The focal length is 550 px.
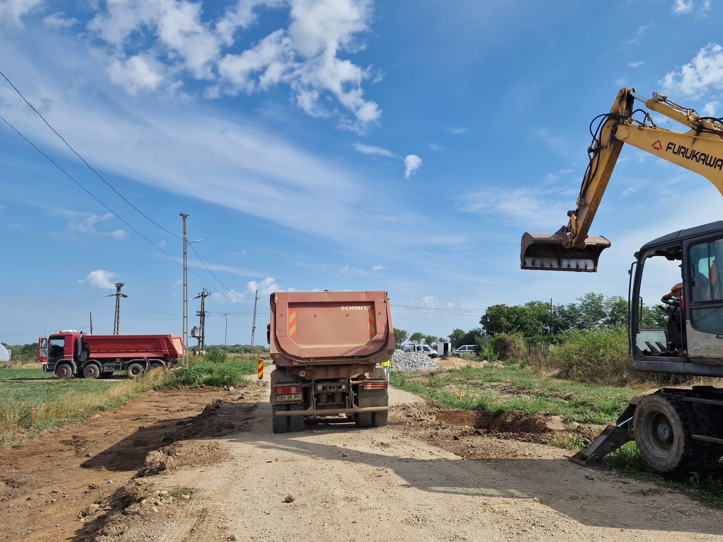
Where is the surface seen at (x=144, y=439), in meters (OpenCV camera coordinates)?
(-5.01, 3.91, 12.75)

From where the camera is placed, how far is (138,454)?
11036 mm

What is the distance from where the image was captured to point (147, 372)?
30.7 meters

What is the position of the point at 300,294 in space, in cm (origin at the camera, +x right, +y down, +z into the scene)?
(-126, 50, 1140)

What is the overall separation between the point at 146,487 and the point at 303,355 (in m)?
4.32

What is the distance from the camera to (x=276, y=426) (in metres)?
11.0

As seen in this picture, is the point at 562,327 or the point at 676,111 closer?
the point at 676,111

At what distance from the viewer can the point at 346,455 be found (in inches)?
337

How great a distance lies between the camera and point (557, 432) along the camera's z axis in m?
10.1

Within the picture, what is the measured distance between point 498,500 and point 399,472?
187cm

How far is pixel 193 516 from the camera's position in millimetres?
5652

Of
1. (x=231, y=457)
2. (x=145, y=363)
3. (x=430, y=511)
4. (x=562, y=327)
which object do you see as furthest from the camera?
(x=562, y=327)

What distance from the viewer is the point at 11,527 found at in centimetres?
687

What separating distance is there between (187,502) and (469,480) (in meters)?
3.35

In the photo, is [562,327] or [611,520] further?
[562,327]

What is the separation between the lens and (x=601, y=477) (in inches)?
267

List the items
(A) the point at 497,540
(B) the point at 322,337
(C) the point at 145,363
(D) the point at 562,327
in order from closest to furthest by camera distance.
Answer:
(A) the point at 497,540, (B) the point at 322,337, (C) the point at 145,363, (D) the point at 562,327

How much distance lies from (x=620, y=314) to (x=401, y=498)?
108ft

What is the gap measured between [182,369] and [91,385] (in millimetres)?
4256

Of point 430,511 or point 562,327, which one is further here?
point 562,327

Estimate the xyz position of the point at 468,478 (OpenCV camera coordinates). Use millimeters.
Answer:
(1364, 2645, 6819)

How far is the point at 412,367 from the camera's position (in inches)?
1410

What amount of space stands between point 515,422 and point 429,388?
10154 mm
